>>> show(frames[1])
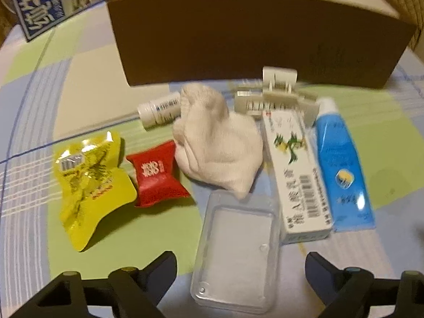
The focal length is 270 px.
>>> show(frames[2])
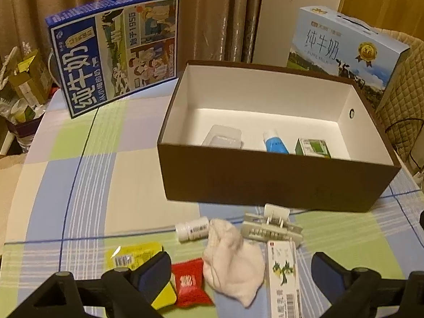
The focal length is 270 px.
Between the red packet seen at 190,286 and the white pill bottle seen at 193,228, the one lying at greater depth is the white pill bottle.
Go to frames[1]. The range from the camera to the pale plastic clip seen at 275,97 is 9.9 inches.
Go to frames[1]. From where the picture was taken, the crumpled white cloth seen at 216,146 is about 8.5 inches away.
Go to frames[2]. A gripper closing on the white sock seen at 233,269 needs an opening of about 3.4 inches.
